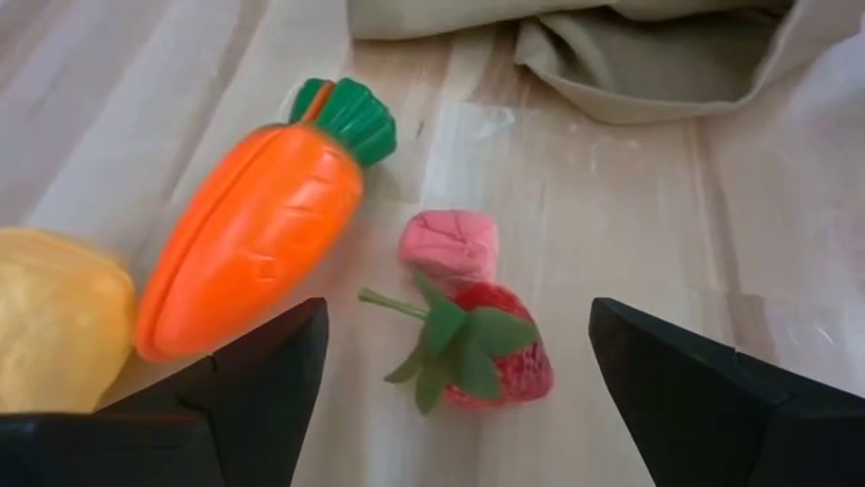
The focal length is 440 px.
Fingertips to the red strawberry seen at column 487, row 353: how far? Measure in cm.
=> 1.4 centimetres
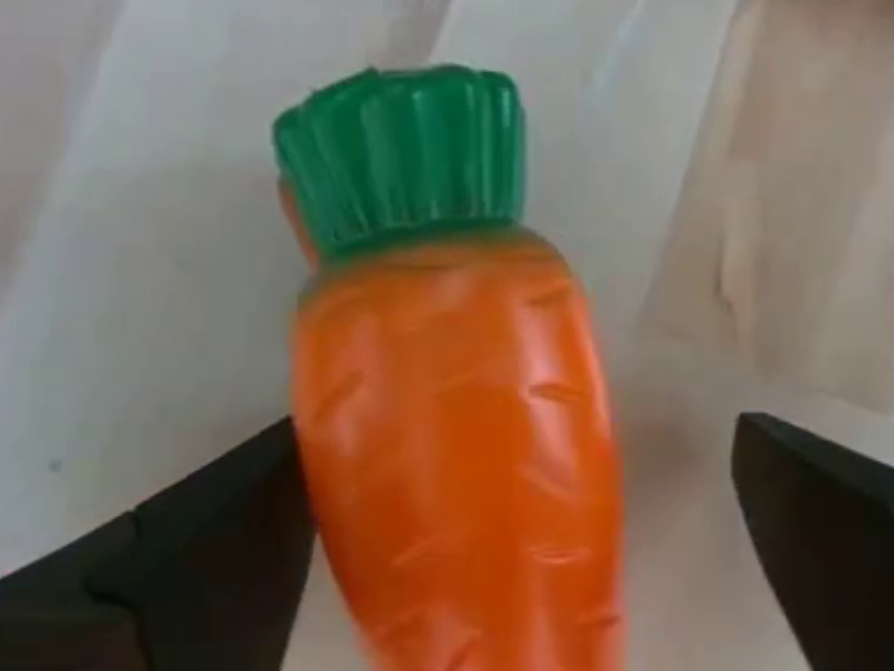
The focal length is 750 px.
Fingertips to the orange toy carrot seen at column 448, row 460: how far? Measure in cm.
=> 4.1 centimetres
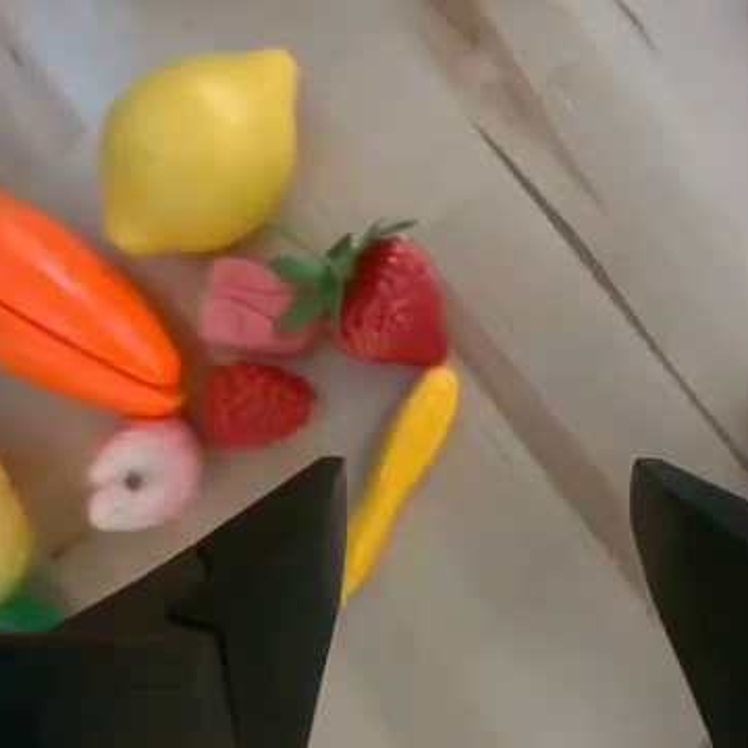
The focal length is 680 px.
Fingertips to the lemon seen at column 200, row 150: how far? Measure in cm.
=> 10.8 centimetres
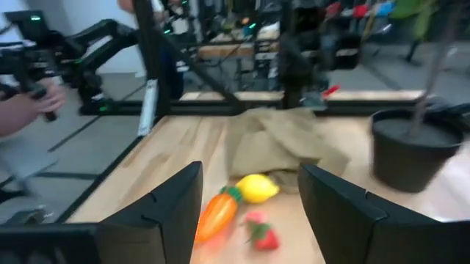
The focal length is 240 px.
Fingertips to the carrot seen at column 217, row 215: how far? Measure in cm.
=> 22.6 centimetres
